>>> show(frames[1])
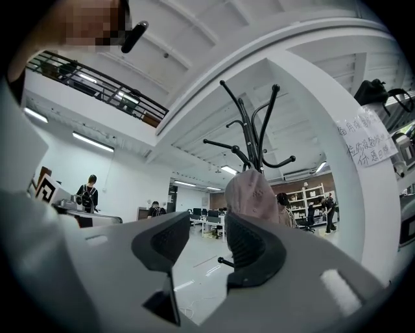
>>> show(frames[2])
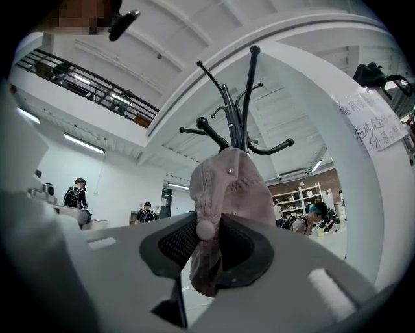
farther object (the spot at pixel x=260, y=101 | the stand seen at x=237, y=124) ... the spot at pixel x=260, y=101
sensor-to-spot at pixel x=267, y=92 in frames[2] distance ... 1.03 m
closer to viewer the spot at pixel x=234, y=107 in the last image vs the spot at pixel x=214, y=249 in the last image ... the spot at pixel x=214, y=249 in the last image
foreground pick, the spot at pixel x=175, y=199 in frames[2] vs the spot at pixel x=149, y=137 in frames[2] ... the spot at pixel x=149, y=137 in frames[2]
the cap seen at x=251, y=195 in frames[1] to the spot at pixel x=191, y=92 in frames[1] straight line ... 1.47 m
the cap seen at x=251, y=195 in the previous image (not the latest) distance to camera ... 0.19 m
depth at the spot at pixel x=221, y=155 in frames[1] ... 2.62 m
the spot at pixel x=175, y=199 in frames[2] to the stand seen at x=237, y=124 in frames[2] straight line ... 4.21 m
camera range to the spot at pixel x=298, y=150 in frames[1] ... 2.03 m
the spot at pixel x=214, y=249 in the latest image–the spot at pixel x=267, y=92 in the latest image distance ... 1.64 m
